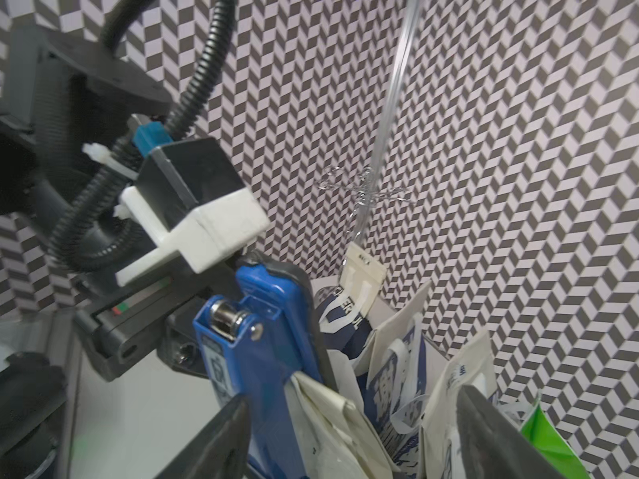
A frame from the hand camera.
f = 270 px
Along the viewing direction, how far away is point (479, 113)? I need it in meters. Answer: 0.574 meters
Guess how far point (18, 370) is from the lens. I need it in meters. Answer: 0.310 meters
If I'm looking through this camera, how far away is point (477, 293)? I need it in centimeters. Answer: 59.7 centimeters
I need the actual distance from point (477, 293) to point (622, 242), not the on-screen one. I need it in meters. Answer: 0.249 meters
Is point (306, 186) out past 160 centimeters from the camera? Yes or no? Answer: no
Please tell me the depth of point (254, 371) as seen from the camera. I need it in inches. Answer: 4.1 inches
